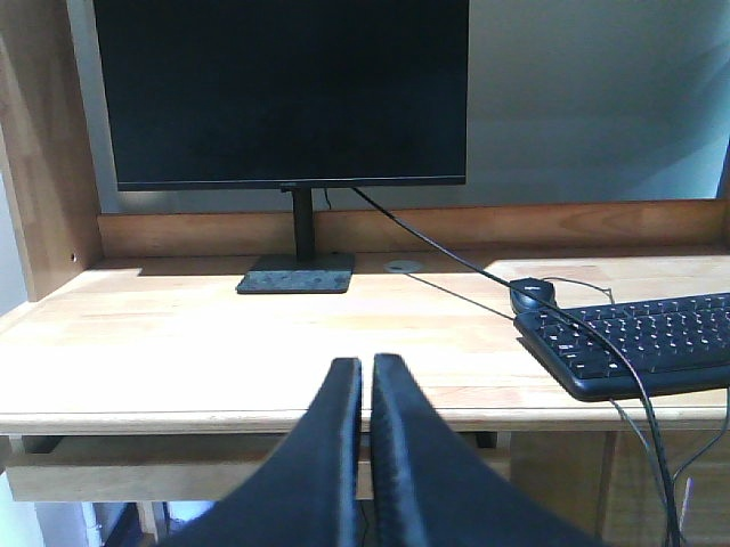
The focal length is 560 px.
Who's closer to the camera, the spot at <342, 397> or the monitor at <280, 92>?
the spot at <342, 397>
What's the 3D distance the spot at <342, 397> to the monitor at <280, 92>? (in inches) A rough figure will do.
31 inches
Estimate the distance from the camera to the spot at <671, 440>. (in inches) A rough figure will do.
22 inches
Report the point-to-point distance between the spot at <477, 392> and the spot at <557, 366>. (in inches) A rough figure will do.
4 inches
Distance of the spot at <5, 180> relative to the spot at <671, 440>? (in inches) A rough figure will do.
35 inches
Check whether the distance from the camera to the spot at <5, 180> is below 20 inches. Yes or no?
no
